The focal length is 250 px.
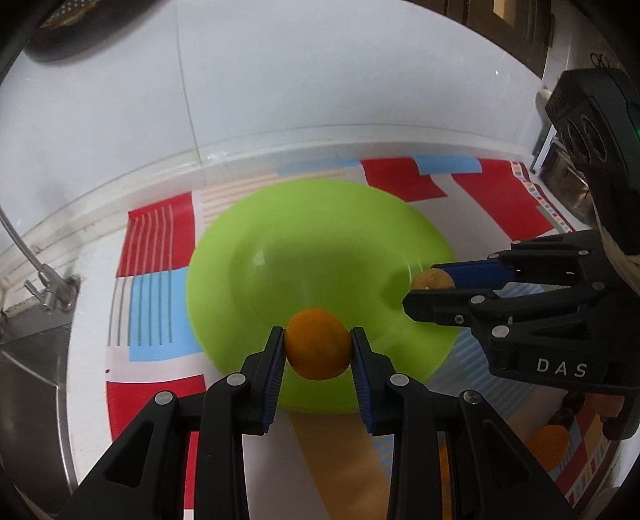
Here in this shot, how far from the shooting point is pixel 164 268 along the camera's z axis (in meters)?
0.193

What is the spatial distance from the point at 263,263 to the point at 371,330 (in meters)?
0.098

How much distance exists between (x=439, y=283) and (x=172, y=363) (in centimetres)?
18.4

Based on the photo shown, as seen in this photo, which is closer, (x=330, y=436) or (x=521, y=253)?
(x=521, y=253)

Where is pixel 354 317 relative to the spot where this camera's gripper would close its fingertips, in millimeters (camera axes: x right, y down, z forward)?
(26, -2, 40)

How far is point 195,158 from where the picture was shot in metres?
0.229

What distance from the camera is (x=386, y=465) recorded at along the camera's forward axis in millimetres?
112

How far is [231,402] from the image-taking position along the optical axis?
2.49 inches

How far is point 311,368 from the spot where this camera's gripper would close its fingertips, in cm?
3.6

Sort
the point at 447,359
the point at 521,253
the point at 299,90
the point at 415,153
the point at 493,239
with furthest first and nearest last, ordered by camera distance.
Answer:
the point at 415,153 → the point at 493,239 → the point at 299,90 → the point at 447,359 → the point at 521,253

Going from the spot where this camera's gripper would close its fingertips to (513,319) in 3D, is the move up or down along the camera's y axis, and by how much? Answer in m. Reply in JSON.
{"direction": "up", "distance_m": 0.017}

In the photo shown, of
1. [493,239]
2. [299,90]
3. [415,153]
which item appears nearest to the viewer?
[299,90]

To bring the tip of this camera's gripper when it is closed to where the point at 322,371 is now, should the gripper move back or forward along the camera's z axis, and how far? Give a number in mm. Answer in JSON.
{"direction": "back", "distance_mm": 35}

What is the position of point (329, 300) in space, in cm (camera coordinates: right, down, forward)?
(0.9, 2.1, 17.9)

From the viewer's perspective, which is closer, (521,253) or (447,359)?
(521,253)

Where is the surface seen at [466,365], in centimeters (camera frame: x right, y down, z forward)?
(11.2, 7.1, 15.0)

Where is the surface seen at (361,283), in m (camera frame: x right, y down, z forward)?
(0.034, 0.009, 0.189)

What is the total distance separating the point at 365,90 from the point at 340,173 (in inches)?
4.37

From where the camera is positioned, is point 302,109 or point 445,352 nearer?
point 445,352

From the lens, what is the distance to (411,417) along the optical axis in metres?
0.057

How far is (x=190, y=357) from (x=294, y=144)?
24.1cm

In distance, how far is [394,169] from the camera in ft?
0.941

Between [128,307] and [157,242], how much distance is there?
2.98 inches

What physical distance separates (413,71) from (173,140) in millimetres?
296

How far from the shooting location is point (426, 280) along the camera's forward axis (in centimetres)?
13.1

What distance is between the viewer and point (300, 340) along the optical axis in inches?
3.84

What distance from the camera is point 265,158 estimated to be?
0.250 meters
